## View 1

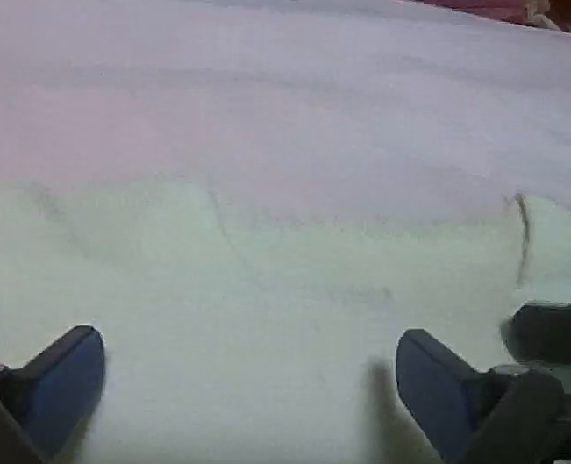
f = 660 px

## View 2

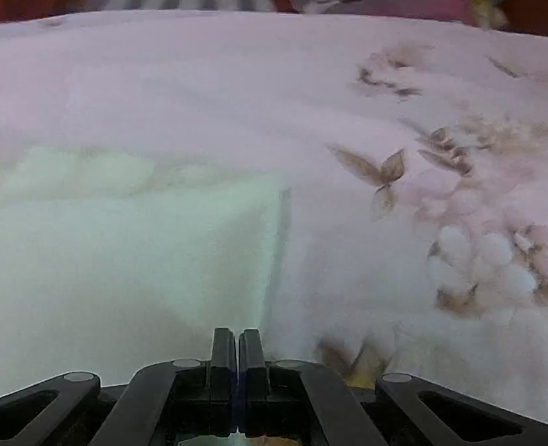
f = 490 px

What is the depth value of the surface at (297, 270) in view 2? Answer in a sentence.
Its depth is about 8.1 inches.
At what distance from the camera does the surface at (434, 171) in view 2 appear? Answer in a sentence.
The depth is 10.4 inches.
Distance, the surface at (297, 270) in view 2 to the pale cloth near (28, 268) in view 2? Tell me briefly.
approx 4.4 inches
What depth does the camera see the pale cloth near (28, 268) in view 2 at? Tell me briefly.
Approximately 7.2 inches.
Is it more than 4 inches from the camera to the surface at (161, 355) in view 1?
Yes
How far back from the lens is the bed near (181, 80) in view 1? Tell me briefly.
Roughly 11.1 inches.
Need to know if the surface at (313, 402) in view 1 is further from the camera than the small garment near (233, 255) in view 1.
No
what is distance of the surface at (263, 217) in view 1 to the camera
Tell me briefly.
9.0 inches from the camera.
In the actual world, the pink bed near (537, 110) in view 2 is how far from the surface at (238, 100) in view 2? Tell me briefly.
Roughly 9.0 inches.
